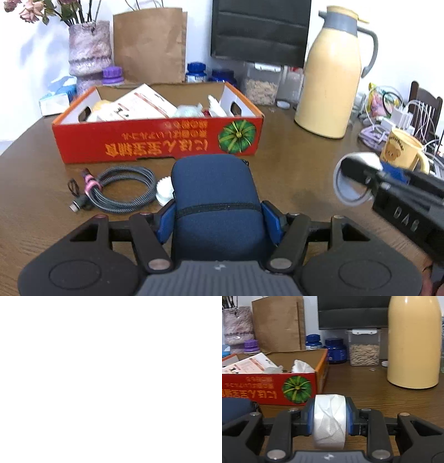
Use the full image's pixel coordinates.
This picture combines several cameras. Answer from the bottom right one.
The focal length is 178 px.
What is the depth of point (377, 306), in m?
0.528
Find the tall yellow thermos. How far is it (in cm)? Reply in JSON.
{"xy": [412, 340], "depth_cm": 36.5}
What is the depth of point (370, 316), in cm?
53.8
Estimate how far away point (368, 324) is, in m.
0.542
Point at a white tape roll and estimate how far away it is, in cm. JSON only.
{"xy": [329, 424], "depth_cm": 10.4}
